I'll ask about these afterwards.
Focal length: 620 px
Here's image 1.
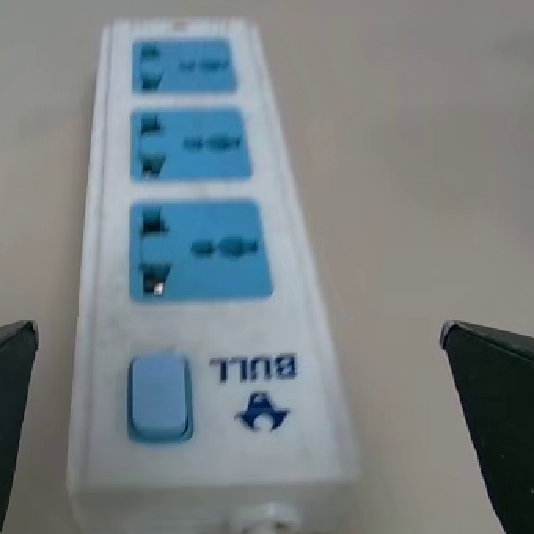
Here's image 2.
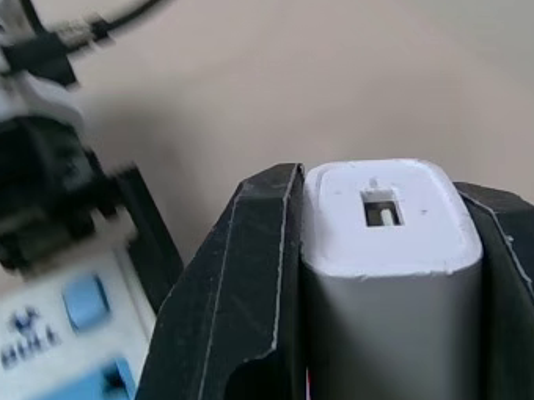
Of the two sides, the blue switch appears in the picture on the left.
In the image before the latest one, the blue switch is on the left.
